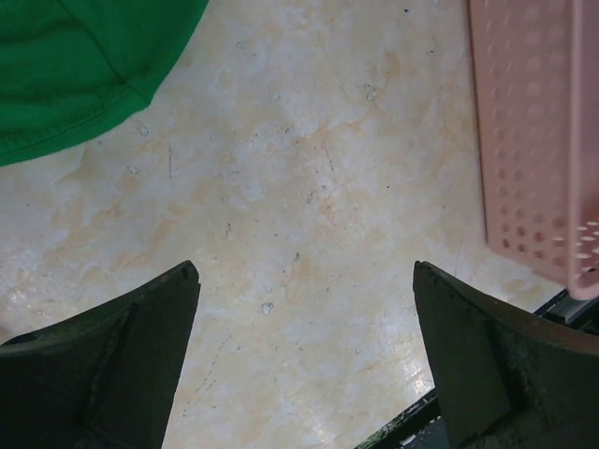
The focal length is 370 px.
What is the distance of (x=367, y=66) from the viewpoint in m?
0.254

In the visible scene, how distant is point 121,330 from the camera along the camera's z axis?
87 mm

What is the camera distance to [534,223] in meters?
0.267

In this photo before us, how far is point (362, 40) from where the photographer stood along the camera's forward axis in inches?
9.81

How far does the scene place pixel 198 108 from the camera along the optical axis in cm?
22.4

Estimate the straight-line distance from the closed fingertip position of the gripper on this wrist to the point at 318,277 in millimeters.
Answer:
127

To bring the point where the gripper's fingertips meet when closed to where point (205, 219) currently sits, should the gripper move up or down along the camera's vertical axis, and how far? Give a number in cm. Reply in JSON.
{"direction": "up", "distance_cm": 2.3}

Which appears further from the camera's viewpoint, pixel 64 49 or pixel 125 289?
pixel 125 289

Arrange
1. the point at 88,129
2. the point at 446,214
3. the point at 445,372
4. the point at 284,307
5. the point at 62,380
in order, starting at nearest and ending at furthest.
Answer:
1. the point at 62,380
2. the point at 445,372
3. the point at 88,129
4. the point at 284,307
5. the point at 446,214

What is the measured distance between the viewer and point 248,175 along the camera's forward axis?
0.795ft

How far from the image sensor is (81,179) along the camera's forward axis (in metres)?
0.211

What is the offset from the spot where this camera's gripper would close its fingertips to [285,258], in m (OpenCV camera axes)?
(-0.014, 0.005, 0.114)

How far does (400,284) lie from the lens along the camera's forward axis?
301 mm

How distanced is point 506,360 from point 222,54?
0.713 ft

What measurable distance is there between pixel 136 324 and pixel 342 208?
0.193 meters

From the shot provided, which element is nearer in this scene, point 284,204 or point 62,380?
point 62,380

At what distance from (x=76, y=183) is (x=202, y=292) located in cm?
10.1

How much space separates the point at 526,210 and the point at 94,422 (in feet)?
0.955

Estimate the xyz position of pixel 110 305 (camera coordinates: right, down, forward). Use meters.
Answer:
(-0.053, 0.022, 0.099)

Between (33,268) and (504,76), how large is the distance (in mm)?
332

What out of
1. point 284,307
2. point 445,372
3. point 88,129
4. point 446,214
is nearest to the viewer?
point 445,372

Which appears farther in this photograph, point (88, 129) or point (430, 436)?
point (430, 436)

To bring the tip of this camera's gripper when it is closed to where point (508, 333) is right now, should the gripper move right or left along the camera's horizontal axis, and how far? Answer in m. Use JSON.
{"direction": "right", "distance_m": 0.044}

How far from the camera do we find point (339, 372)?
29.8 centimetres

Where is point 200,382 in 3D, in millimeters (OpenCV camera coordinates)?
(-74, 113, 260)

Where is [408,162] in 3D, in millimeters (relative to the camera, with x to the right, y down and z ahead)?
(80, -48, 280)

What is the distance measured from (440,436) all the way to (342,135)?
0.991ft
